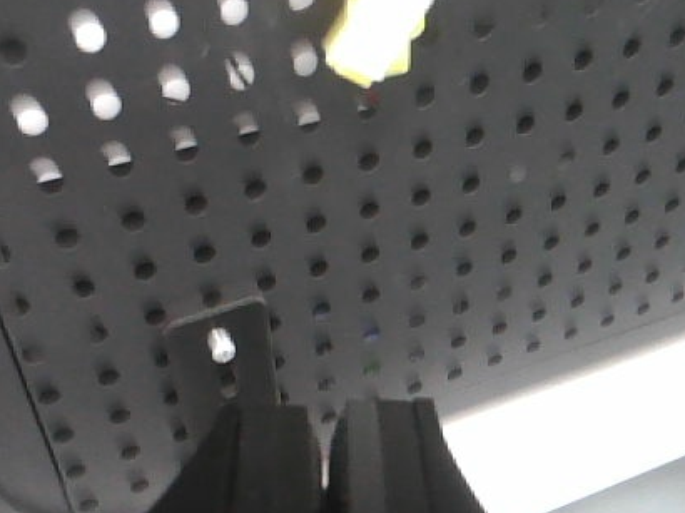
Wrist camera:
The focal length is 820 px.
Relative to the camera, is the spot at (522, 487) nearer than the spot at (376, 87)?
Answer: Nope.
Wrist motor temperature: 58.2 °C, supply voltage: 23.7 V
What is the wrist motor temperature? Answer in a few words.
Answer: 58.2 °C
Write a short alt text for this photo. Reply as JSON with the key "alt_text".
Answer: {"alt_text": "Tilted close-up of a dark perforated panel with a bright yellow object near the top and dark gripper fingers at the bottom"}
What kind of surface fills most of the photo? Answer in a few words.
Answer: A dark panel with rows of holes
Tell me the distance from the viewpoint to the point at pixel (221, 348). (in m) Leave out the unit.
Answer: 0.229
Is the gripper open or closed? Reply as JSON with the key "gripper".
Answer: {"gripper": "closed"}
